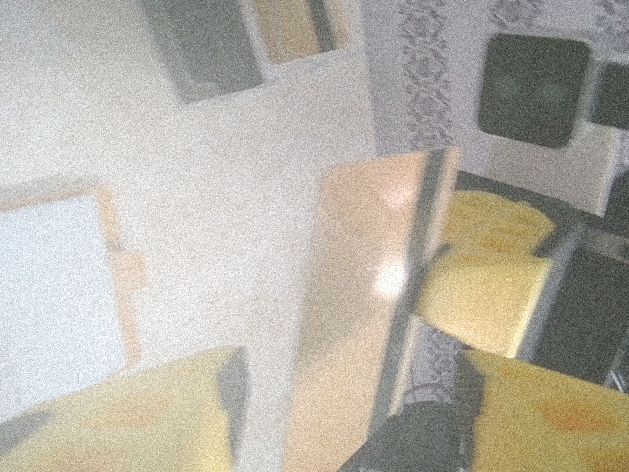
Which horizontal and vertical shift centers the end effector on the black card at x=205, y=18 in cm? 8.8 to the left, 6.1 up
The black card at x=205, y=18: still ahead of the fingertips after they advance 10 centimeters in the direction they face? yes
